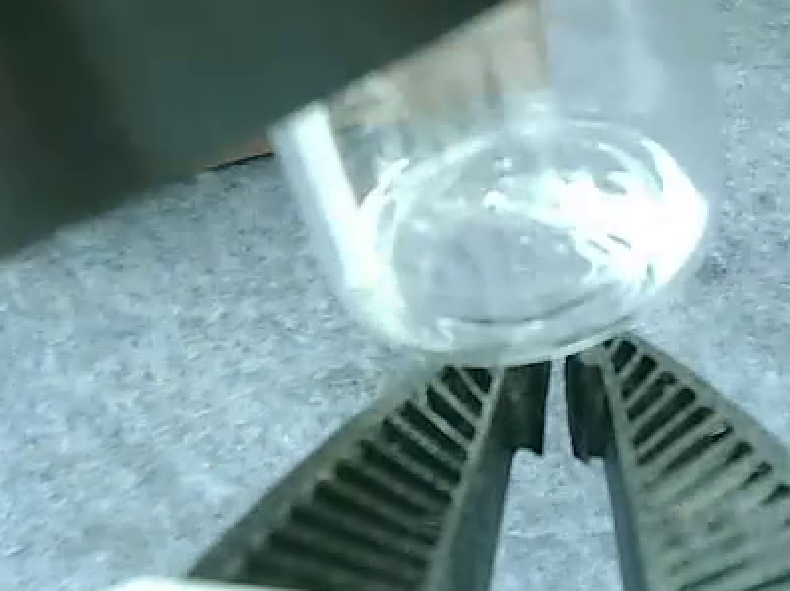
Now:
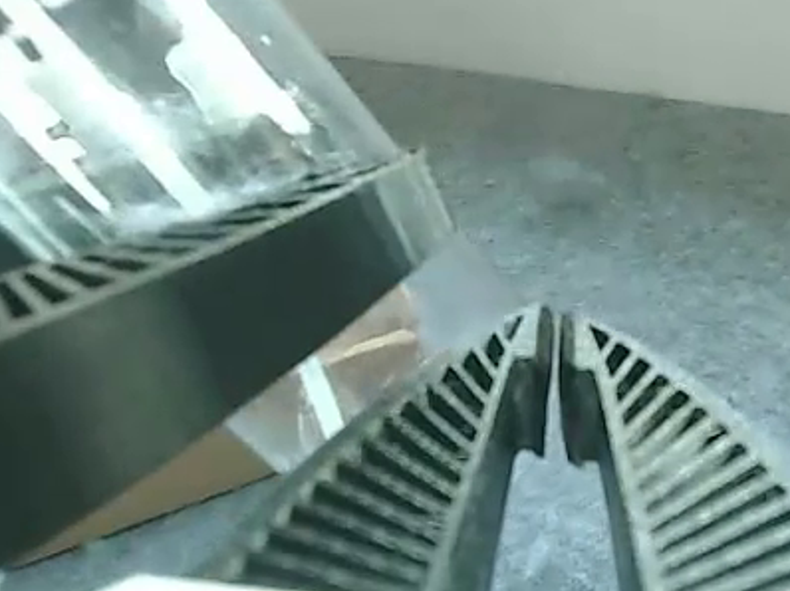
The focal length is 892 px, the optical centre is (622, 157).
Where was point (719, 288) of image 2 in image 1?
out of view
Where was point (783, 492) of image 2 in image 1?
on the gripper
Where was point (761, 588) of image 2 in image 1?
on the gripper
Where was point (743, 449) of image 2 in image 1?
on the gripper
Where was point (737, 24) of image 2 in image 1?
out of view
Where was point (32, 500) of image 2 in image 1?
on the gripper
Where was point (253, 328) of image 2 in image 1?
on the gripper
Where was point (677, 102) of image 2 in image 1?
out of view
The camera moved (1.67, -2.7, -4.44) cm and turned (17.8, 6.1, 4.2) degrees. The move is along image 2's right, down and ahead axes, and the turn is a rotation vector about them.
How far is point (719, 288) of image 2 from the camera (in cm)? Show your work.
Match in image 1: out of view, so can't triangulate
Depth by eye ~ 37.9 cm
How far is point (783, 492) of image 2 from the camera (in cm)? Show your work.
Match in image 1: it moves with the camera, so can't triangulate
Depth by eye ~ 9.0 cm
